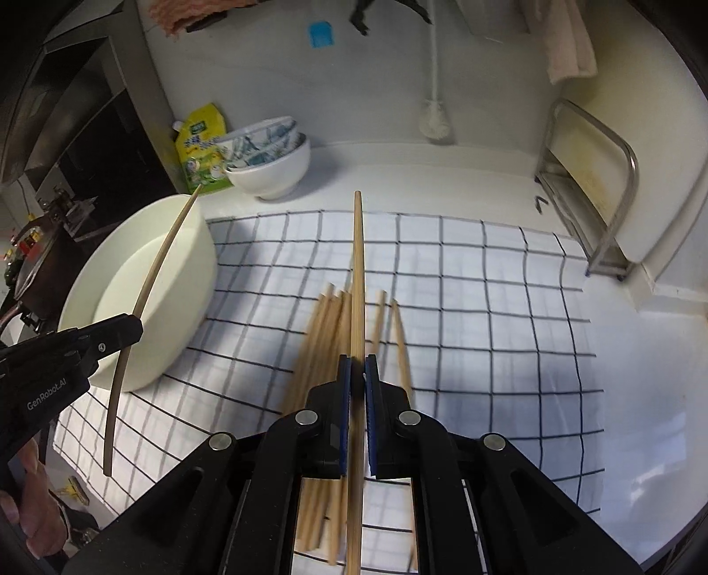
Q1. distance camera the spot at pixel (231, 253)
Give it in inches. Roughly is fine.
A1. approx. 13 in

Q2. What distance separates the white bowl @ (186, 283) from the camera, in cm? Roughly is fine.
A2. approx. 22 cm

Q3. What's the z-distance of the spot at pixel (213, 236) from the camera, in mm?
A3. approx. 355 mm

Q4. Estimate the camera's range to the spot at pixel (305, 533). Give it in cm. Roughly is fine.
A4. approx. 15 cm

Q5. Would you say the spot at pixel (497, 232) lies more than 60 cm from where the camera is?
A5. no

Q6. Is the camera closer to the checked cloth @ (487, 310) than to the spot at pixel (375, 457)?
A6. no

